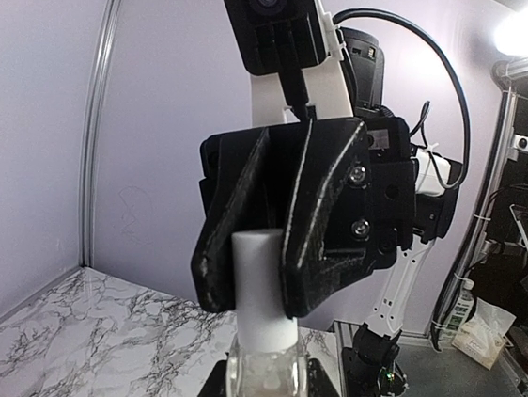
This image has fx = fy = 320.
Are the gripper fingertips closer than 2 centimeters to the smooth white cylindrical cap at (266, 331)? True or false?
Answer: False.
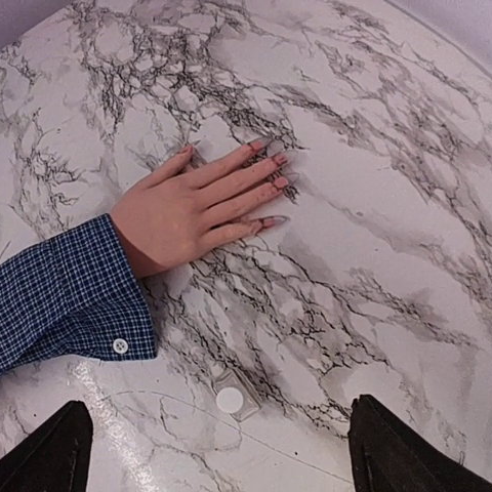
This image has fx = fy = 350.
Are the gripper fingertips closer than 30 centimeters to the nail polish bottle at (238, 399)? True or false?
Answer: True.
